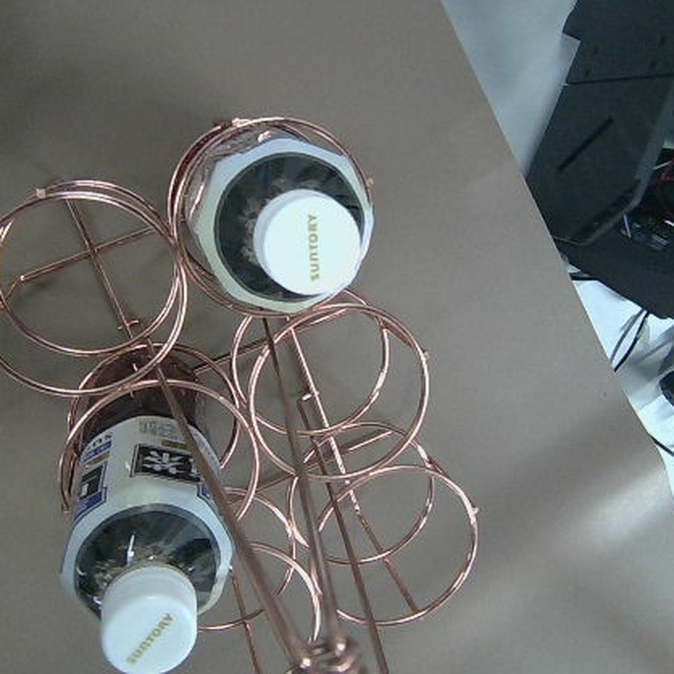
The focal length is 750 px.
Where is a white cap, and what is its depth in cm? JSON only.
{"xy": [149, 610], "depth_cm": 25.6}
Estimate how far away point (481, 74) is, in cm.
54.9
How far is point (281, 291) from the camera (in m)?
0.29
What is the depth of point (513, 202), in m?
0.47
